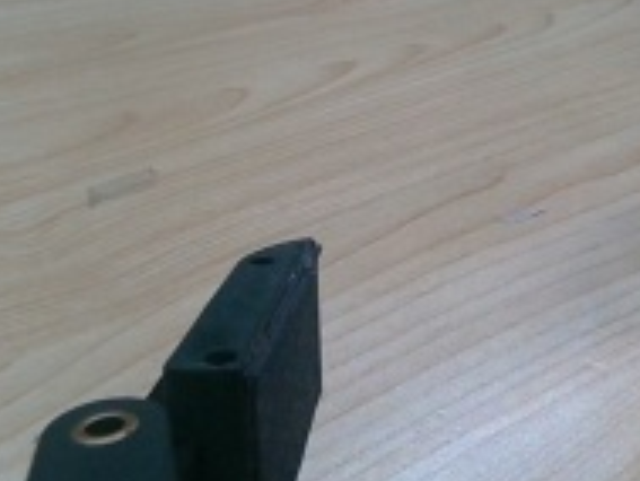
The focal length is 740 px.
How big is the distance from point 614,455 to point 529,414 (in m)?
0.021

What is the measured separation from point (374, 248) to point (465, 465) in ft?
0.249

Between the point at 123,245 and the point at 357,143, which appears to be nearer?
the point at 123,245

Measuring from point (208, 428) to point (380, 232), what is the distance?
0.506ft

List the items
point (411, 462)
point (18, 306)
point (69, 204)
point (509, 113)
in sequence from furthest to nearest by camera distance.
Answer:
point (509, 113) > point (69, 204) > point (18, 306) > point (411, 462)

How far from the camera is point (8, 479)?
0.160 metres

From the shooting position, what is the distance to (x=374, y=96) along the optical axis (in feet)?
0.940

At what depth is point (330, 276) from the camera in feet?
0.684

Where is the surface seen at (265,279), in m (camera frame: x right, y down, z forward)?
(-0.006, 0.005, 0.091)

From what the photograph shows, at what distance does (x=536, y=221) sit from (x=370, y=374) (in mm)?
84

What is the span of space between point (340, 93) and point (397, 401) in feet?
0.490

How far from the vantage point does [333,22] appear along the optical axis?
0.338 m

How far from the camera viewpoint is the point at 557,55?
0.321 metres

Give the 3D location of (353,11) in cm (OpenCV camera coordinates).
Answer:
(1.7, -10.7, 34.7)

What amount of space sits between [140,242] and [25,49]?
0.132 metres

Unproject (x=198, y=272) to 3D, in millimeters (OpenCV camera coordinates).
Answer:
(-33, 9, 209)

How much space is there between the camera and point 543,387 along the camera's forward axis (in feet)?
0.581

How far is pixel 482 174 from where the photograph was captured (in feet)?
0.814

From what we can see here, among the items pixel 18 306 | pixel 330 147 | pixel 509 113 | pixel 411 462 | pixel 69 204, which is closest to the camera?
pixel 411 462

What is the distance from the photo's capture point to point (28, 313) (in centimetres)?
19.6

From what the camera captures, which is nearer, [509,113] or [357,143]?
[357,143]

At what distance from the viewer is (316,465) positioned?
0.161 meters

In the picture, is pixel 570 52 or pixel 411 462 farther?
pixel 570 52
